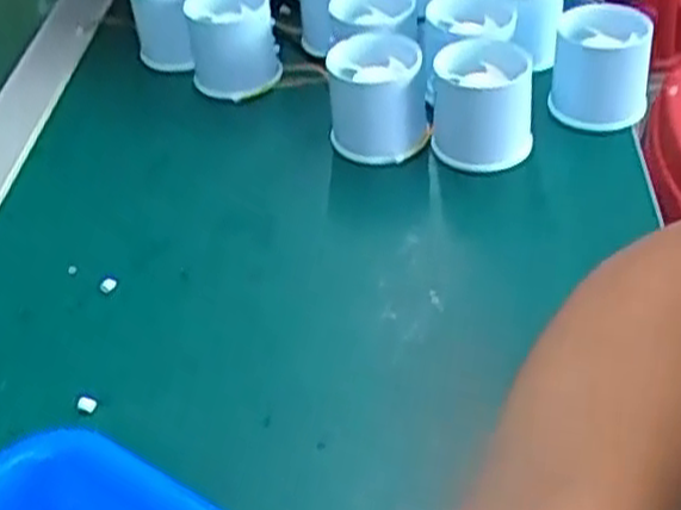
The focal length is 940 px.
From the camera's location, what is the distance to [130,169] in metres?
0.538

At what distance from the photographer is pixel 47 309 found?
45.4 cm

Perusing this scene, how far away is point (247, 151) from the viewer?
540 millimetres

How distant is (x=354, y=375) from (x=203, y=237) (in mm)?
122

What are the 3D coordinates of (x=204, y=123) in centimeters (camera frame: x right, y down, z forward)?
(-8.4, -8.1, 58.3)

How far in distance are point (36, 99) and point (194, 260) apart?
204mm

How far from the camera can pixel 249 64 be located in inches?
23.09

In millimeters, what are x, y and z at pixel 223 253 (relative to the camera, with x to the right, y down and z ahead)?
(-57, -1, 456)

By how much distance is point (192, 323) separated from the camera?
42.9 cm

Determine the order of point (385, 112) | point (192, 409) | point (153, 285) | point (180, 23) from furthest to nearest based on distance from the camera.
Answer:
1. point (180, 23)
2. point (385, 112)
3. point (153, 285)
4. point (192, 409)

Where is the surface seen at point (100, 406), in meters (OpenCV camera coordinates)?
(-0.102, 0.064, 0.401)

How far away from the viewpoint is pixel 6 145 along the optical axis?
1.818 ft

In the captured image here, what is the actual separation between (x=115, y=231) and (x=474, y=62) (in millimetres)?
219

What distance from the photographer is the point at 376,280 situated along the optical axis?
445mm

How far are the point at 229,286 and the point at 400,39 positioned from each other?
189mm

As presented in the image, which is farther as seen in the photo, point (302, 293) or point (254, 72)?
point (254, 72)

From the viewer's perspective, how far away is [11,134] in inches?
22.17

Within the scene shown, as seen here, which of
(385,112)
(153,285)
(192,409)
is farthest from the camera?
(385,112)

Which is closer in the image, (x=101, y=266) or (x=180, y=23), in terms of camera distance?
(x=101, y=266)

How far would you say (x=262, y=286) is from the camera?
1.402 ft

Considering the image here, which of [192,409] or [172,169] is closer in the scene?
[192,409]

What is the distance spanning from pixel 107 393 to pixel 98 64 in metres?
0.295

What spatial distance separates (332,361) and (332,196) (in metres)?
0.125
